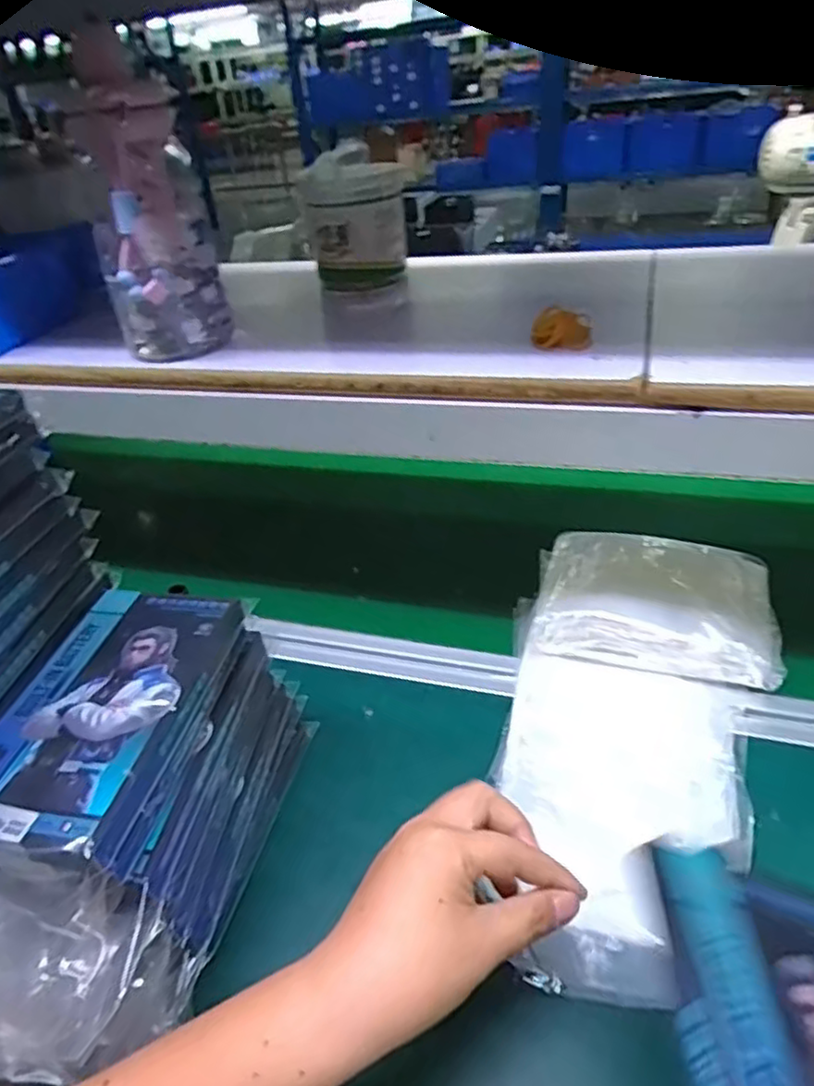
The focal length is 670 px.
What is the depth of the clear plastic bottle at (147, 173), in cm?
43.5
